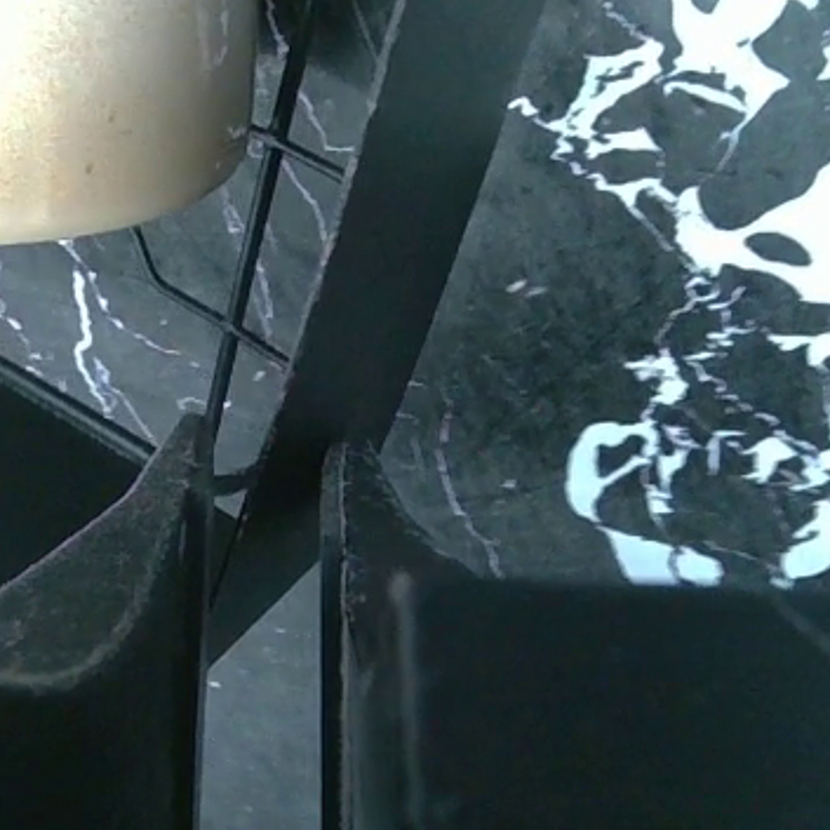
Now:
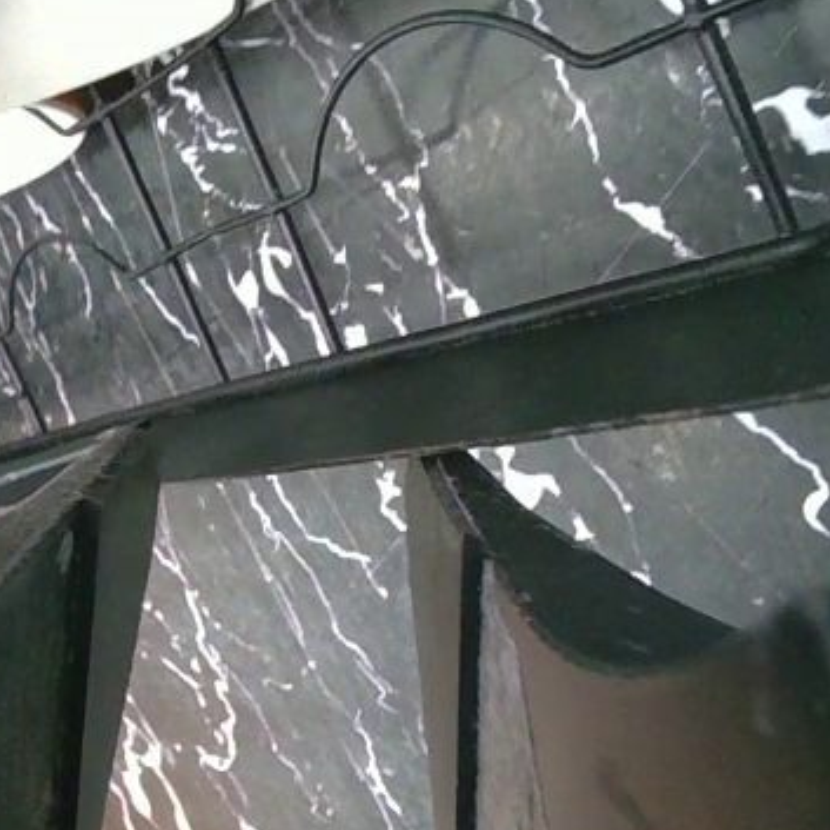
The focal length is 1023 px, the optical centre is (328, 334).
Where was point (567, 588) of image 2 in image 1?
on the gripper
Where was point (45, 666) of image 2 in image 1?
on the gripper
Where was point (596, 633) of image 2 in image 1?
on the gripper
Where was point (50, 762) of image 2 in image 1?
on the gripper
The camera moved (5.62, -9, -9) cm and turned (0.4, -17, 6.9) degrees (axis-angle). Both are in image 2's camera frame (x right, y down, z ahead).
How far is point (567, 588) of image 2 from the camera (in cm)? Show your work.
Match in image 1: it moves with the camera, so can't triangulate
Depth by eye ≈ 8.7 cm
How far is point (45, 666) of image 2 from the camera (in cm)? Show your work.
Match in image 1: it moves with the camera, so can't triangulate
Depth by eye ≈ 8.8 cm
